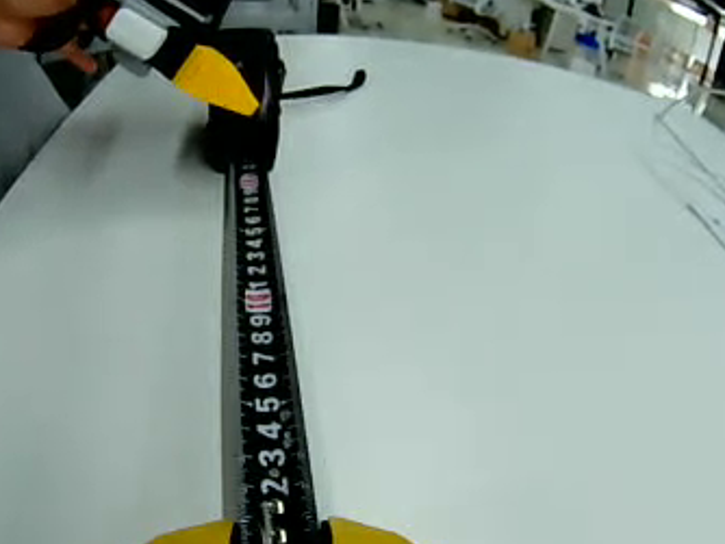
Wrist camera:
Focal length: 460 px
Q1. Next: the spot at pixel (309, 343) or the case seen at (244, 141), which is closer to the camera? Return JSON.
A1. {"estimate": "spot at pixel (309, 343)"}

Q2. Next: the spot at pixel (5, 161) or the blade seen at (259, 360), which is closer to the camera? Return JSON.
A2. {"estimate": "blade seen at (259, 360)"}

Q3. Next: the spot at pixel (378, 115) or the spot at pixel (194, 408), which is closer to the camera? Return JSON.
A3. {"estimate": "spot at pixel (194, 408)"}

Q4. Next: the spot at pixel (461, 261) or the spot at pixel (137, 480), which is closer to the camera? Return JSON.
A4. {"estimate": "spot at pixel (137, 480)"}

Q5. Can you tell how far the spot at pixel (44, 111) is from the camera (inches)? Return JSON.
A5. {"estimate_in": 13.2}

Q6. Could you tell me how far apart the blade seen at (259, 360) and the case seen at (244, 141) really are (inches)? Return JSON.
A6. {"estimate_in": 6.2}

